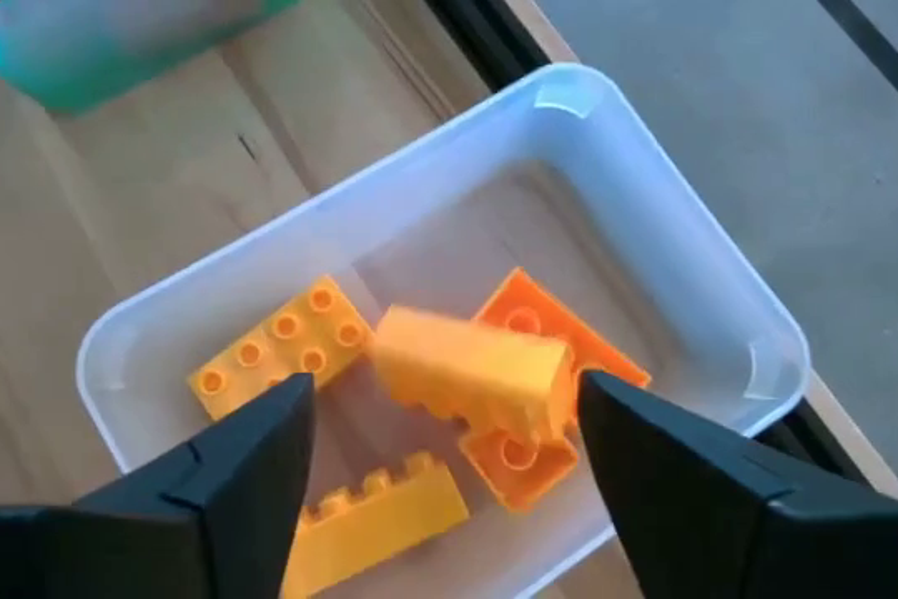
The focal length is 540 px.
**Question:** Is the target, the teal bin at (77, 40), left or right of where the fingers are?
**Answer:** left

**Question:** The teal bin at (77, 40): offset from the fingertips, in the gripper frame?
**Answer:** left 13.2 cm, then up 7.6 cm, then forward 12.5 cm

